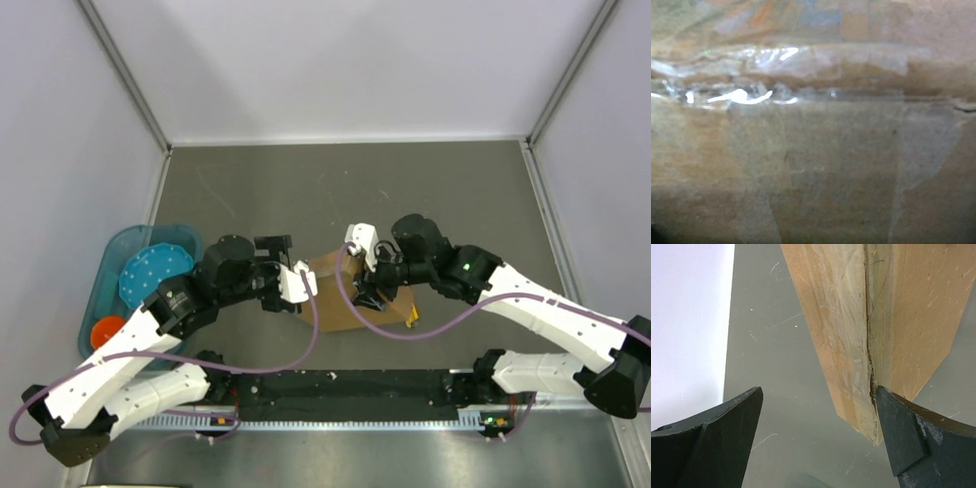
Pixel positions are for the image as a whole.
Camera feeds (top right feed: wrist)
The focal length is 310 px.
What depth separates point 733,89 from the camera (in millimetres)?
48

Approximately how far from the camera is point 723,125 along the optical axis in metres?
0.051

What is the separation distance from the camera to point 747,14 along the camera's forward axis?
53mm

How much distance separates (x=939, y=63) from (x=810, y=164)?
0.086 ft

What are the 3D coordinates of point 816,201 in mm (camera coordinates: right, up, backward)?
(1, -14, -56)

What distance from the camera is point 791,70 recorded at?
0.152ft

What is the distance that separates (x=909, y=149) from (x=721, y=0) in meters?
0.043

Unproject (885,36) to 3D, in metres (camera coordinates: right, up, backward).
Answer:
(0.011, 0.013, -0.047)

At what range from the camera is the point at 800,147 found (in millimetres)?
51

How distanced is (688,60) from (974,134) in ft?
0.149

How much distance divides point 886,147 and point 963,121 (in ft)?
0.042

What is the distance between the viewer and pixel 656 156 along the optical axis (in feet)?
0.183

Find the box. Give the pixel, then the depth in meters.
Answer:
(826,108), 0.048 meters

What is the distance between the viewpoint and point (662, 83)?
0.049 metres

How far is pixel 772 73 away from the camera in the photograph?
0.047 meters
